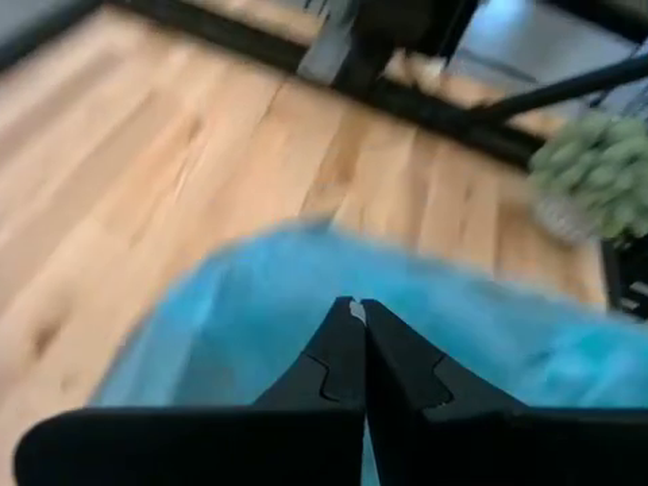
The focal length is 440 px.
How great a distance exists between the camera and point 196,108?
522mm

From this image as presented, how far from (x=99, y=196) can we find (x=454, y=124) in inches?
17.30

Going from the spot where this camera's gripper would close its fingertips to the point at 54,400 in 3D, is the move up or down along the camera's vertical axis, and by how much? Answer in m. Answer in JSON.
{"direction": "down", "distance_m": 0.092}

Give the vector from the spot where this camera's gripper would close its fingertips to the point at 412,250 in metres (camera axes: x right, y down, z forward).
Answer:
(0.085, -0.012, 0.364)

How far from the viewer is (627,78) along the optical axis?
0.472 metres

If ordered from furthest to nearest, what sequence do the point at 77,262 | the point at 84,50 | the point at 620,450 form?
the point at 84,50
the point at 77,262
the point at 620,450

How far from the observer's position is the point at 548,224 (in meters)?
0.516

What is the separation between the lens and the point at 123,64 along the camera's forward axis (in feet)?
1.765

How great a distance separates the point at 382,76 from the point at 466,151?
157mm

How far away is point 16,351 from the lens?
0.320 m

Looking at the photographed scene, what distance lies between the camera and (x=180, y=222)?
0.422 m

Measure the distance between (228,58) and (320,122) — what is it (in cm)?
16.1

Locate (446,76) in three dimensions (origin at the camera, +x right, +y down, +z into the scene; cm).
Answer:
(19.8, -27.0, 71.0)

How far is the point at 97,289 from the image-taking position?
36.3 cm

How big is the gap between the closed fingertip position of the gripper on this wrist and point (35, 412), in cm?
30.0

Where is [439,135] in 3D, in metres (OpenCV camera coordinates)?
(0.159, -0.148, 0.603)

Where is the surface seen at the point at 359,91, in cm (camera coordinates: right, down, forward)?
(4.9, -20.8, 59.9)

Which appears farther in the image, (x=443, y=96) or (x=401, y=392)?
(x=443, y=96)

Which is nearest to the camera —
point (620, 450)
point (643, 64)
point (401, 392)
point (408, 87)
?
point (620, 450)

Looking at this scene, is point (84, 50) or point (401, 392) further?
point (84, 50)

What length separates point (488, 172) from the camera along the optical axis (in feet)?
1.927

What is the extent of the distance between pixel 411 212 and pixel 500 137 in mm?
206

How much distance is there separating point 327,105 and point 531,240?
12.25 inches

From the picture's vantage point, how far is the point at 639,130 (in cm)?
45.4

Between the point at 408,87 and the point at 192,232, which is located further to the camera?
the point at 408,87

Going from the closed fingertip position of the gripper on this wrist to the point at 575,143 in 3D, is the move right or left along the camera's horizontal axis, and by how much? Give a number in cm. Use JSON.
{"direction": "right", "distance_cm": 26.2}

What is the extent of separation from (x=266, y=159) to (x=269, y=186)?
0.041 metres
